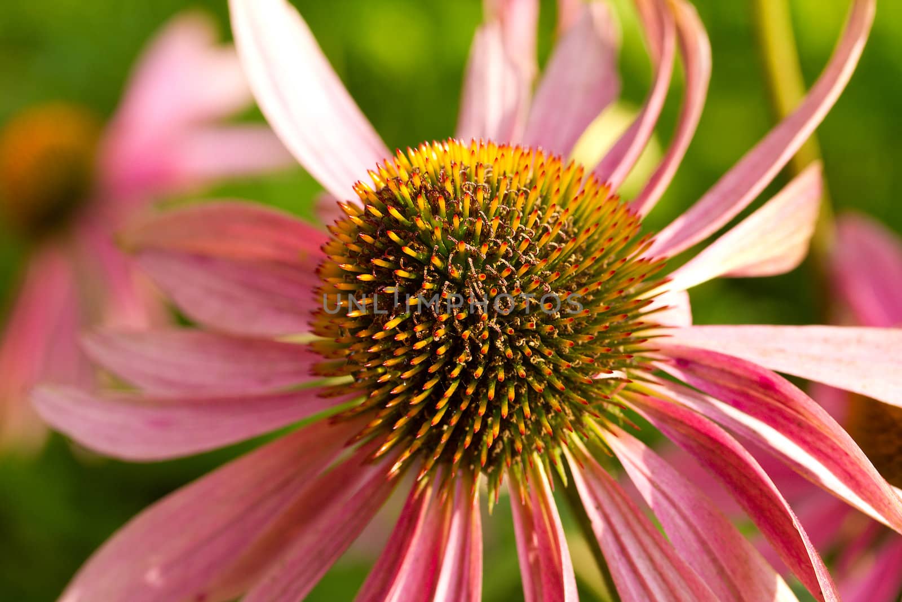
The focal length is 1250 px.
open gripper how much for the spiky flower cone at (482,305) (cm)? 3.3 cm
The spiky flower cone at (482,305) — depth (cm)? 11.6 cm
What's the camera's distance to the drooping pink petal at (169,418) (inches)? 5.1 in
